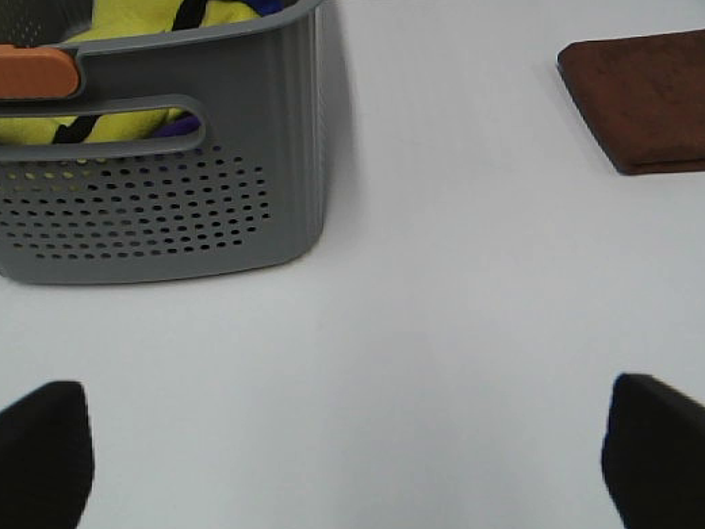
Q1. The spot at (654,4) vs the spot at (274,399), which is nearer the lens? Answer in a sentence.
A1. The spot at (274,399) sits closer.

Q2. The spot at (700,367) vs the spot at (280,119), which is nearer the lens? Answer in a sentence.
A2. The spot at (280,119) sits closer.

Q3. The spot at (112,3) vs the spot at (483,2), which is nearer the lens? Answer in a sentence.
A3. The spot at (112,3) sits closer.

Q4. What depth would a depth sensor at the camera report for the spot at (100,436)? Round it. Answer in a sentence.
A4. It's about 0.36 m away.

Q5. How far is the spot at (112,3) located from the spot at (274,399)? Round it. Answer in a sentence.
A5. The distance is about 0.34 m.

